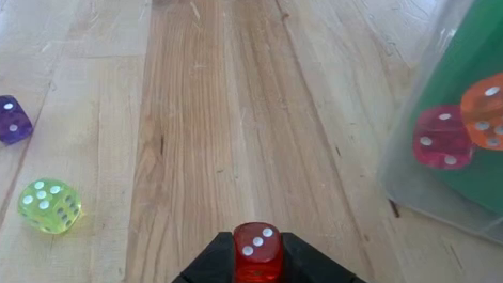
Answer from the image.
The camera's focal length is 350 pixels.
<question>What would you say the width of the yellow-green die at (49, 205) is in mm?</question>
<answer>20 millimetres</answer>
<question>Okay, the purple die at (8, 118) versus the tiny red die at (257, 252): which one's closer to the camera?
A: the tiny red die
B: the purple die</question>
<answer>A</answer>
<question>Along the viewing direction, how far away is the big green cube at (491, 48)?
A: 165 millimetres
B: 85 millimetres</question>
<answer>B</answer>
